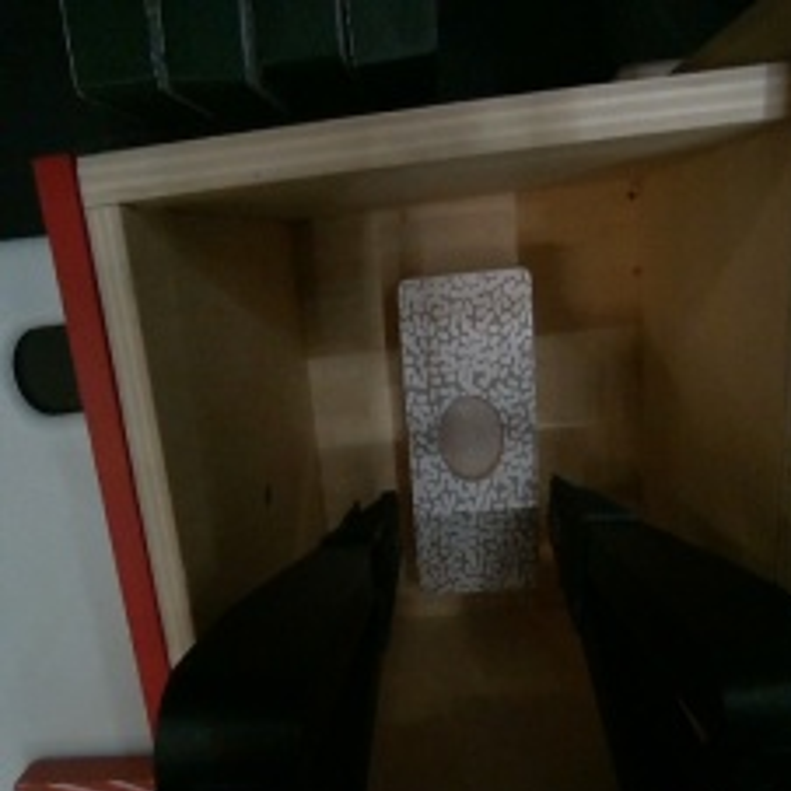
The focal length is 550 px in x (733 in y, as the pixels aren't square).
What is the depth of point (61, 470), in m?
0.19
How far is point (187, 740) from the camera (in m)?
0.07
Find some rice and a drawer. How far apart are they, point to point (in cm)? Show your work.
Rice: pixel (467, 386), depth ≈ 15.1 cm
Drawer: pixel (211, 246), depth ≈ 11.5 cm
Gap in the image plane ≈ 5.8 cm
Depth gap = 15.1 - 11.5 = 3.6 cm
Total distance = sqrt(gap in the image plane^2 + depth gap^2) = sqrt(5.8^2 + 3.6^2) = 6.8 cm
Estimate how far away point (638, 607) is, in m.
0.09
